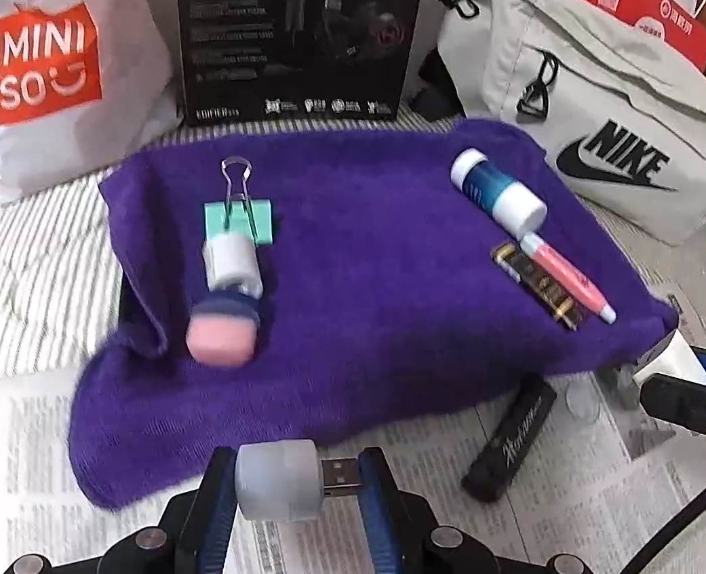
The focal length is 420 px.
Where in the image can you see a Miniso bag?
(32, 52)

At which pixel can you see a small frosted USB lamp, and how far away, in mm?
(280, 480), 97 mm

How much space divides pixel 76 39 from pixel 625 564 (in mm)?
454

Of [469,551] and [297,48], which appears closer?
[469,551]

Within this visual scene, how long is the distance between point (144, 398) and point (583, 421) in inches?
9.32

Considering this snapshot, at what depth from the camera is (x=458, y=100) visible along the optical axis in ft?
1.453

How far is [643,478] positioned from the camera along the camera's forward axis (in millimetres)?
192

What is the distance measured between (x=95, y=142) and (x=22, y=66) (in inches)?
3.81

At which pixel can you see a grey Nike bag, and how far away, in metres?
(595,106), 0.319 metres

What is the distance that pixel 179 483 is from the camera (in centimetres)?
15.9

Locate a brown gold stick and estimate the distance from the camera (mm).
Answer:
[541,286], 260 mm

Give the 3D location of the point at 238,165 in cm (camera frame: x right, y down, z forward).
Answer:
(-8.0, -9.0, 28.6)

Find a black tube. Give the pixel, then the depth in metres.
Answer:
[511,446], 0.185 metres

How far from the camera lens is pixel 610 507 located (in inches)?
7.02

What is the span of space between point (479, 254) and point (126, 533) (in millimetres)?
270

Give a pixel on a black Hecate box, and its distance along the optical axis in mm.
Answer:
[297, 5], 298 mm

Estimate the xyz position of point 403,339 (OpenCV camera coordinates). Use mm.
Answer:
(28, 28, 226)

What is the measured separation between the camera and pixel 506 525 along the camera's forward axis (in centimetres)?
16.8

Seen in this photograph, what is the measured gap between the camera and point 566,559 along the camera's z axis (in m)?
0.064

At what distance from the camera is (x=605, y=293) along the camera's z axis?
10.88 inches

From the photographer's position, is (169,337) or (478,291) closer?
(169,337)

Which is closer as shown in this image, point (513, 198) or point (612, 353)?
point (612, 353)

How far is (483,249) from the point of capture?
0.948 feet
